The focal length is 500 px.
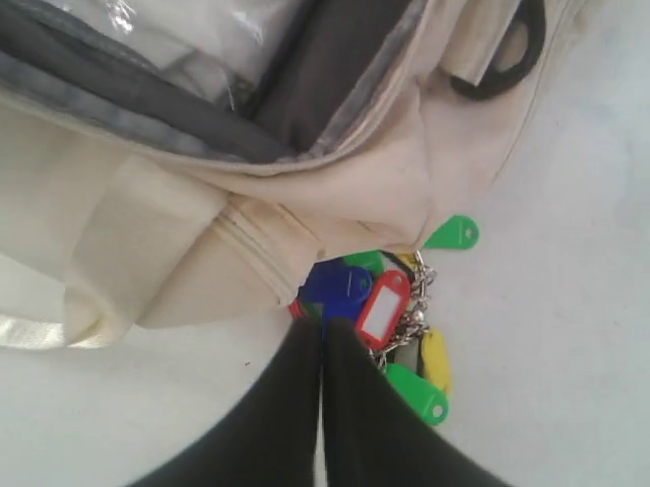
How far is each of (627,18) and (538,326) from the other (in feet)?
0.72

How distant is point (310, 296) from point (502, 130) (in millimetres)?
138

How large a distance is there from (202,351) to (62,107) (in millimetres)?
169

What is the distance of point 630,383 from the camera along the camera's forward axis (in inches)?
13.27

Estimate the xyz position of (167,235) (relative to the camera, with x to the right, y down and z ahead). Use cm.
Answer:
(-5.7, 0.5, 18.4)

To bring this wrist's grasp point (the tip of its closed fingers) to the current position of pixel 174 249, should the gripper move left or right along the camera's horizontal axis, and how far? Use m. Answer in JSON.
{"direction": "left", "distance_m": 0.055}

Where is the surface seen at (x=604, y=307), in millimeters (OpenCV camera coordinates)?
(188, 58, 337)

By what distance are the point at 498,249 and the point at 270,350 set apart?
0.522 ft

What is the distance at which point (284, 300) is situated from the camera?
20.7 centimetres

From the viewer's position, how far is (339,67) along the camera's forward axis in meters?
0.19

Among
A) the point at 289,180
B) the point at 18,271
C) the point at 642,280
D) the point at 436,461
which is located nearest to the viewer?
the point at 436,461

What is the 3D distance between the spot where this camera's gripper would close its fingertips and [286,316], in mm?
182

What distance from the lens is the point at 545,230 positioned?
13.12 inches

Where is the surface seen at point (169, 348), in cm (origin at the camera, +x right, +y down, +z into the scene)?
(-8.8, 7.3, 28.7)

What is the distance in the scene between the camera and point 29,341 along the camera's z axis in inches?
10.67

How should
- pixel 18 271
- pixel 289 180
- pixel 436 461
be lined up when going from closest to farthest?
pixel 436 461
pixel 289 180
pixel 18 271

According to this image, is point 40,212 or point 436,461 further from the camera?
point 40,212

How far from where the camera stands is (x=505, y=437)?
321 mm

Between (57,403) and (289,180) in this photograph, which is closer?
(289,180)

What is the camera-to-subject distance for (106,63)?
0.575ft

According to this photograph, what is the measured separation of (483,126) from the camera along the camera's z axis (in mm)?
214

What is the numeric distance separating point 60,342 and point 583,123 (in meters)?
0.35

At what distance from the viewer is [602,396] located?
0.33 meters

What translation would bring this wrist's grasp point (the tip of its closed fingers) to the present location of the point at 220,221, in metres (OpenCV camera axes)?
(-0.038, -0.032, 0.068)

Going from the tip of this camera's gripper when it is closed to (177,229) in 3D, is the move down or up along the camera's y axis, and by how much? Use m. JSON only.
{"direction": "up", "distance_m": 0.029}

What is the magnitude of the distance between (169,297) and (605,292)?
285mm

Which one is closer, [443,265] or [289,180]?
[289,180]
